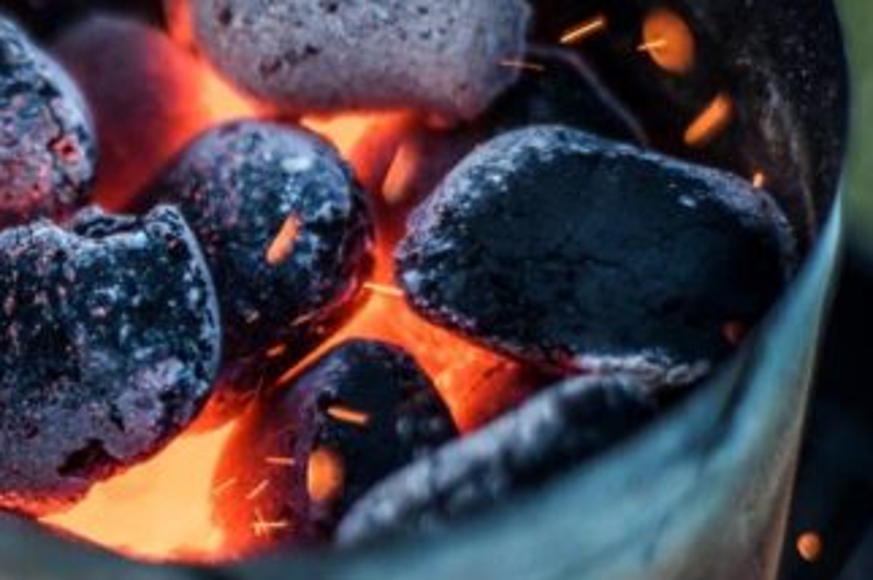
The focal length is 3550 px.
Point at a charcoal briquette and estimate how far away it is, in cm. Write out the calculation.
Pixel: (595, 256)
Opposite edges: (402, 239), (787, 272)
Size in pixels = √((787 − 402)² + (272 − 239)²) = 386 px
Actual size ≈ 6.0 cm
Depth = focal length × actual size / size in pixels = 3550 × 6.0 / 386 = 55.2 cm
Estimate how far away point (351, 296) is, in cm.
59.4
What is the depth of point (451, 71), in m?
0.603
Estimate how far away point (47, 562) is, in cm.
49.6
